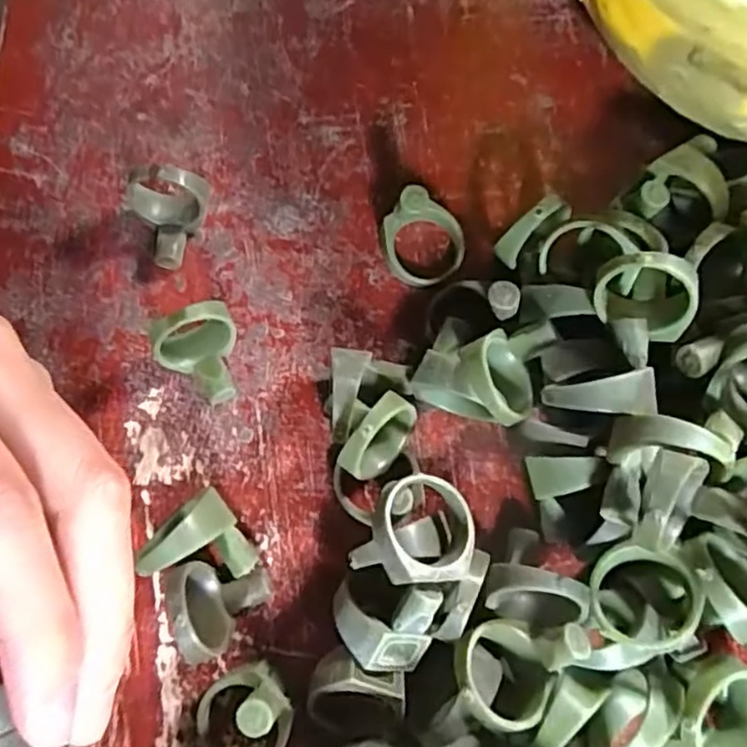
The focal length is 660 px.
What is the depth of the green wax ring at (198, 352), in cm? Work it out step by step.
Edge pixels: (210, 300), (210, 405)
Actual span ≈ 3.0 cm
Span in pixels = 405 - 300 = 105 px
Distance from the camera = focal length · actual span / span in pixels = 660 · 3.0 / 105 = 18.9 cm
